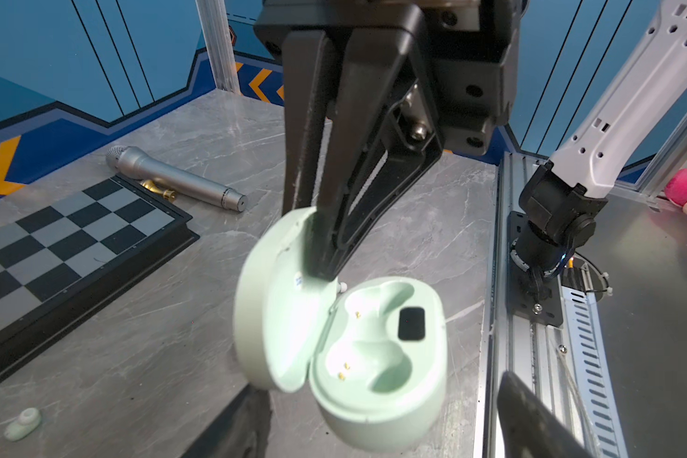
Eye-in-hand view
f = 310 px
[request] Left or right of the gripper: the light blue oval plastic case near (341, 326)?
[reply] left
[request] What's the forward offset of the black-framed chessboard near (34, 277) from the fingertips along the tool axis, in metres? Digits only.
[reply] 0.212
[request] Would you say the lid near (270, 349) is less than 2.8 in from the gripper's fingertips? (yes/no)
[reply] yes
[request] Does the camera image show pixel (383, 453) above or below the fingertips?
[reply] below
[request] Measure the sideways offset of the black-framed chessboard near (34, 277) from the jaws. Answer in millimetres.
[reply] 371 to the left
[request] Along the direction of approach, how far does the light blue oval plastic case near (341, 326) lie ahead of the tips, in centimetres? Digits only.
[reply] 1.7
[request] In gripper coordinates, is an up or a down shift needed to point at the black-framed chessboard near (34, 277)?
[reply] down
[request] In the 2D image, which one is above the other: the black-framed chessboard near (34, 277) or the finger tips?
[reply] the black-framed chessboard near (34, 277)
